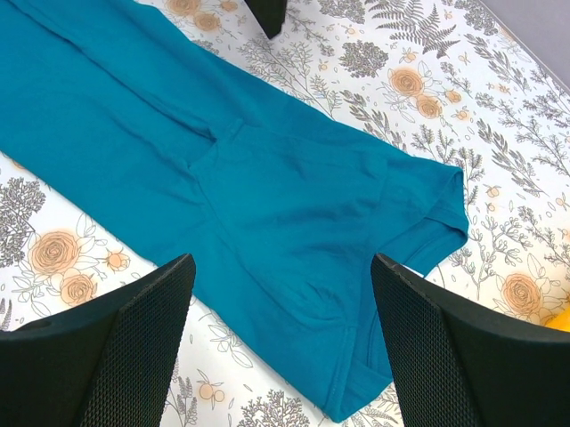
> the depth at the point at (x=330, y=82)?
40.2 cm
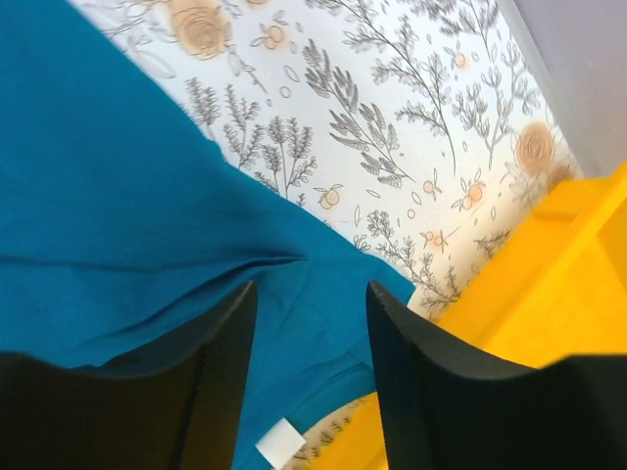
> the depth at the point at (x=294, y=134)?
23.1 cm
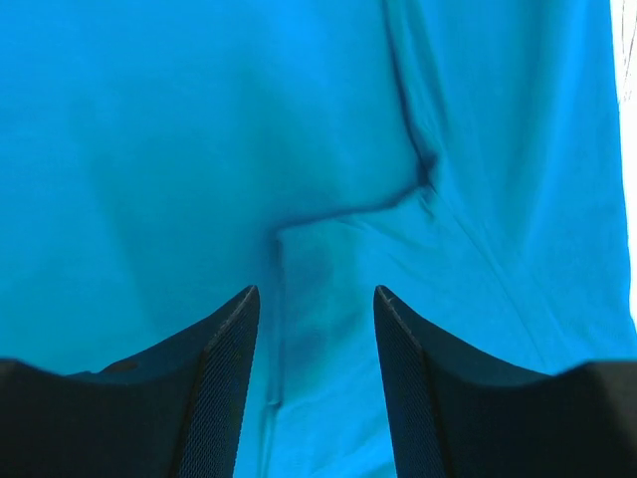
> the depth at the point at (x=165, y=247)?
16.9 cm
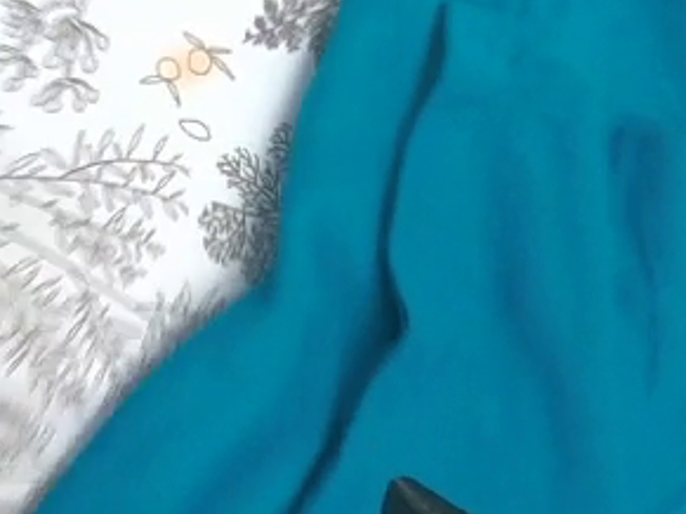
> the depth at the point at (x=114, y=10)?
23.8 cm
